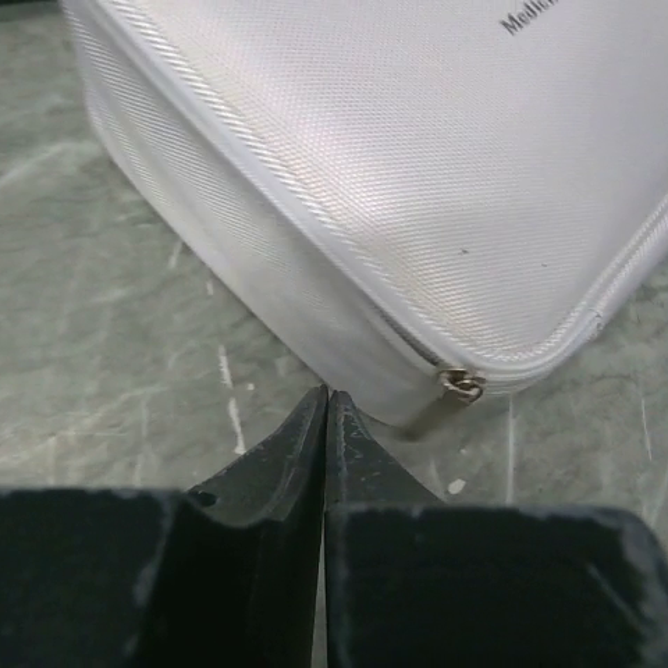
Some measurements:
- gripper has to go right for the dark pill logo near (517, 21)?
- yep
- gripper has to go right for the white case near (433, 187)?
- yep
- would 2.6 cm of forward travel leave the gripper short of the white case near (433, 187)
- yep
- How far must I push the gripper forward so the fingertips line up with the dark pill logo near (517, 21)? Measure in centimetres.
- 11.9 cm
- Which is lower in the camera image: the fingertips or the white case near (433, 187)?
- the fingertips
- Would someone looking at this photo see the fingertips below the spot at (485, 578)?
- nope
